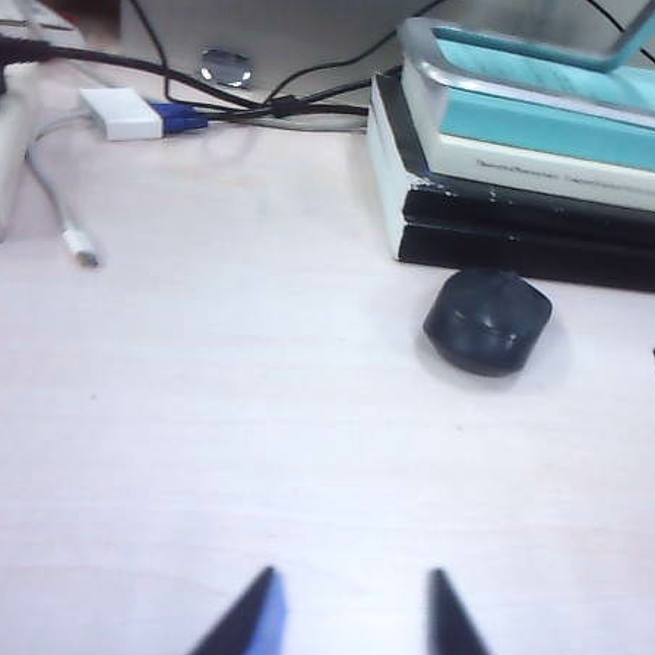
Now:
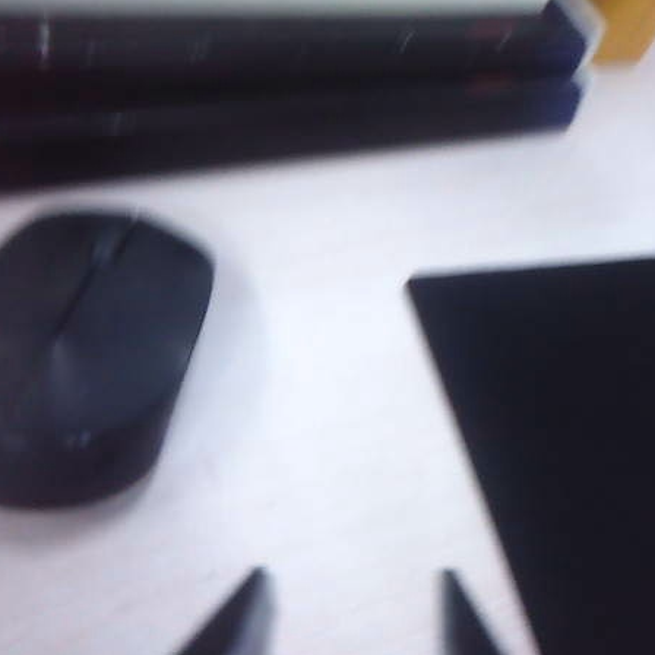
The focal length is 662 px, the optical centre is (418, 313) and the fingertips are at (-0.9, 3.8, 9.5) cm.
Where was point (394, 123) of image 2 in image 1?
[653, 272]
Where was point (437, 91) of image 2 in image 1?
out of view
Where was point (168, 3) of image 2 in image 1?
[546, 189]
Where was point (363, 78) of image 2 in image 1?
[638, 241]
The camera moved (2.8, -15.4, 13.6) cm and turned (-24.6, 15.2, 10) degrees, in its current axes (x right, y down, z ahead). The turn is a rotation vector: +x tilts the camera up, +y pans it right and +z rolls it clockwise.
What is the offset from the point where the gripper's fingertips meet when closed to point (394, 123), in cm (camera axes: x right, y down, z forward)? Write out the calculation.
Same point in image 1: (653, 272)
Lens distortion: small
Without the rotation = (653, 272) rotated by (24.6, -15.2, -10) degrees = (447, -59)
Parallax in y = -59 − 123 = -182 px
Pixels from centre = -59 − 313 = -372 px
Depth = (focal length × move down − pixels from centre × move ahead) / parallax = (662 × (-15.4) − (-372) × 13.6) / (-182) = (-10194.8 − (-5059.2)) / (-182) = -5135.6 / (-182) = 28.2 cm
Right of the camera = (x − centre x) × depth / focal length = (394 − 418) × 28.2 / 662 = -1.0 cm
Down from the camera = (y − centre y) × depth / focal length = (123 − 313) × 28.2 / 662 = -8.1 cm
From the fingertips = (right, down, depth) − fingertips = (-1.0, -8.1, 28.2) − (-0.9, 3.8, 9.5) = (-0.1, -11.9, 18.7) cm
Between the fingers? no
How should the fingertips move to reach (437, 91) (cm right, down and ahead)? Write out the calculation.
Same point in image 1: out of view, so can't triangulate
Depth by eye ≈ 28.2 cm
Right of the camera = (x − centre x) × depth / focal length = (437 − 418) × 28.2 / 662 = 0.8 cm
Down from the camera = (y − centre y) × depth / focal length = (91 − 313) × 28.2 / 662 = -9.5 cm
From the fingertips = (right, down, depth) − fingertips = (0.8, -9.5, 28.2) − (-0.9, 3.8, 9.5) = (1.7, -13.3, 18.7) cm
Between the fingers? no
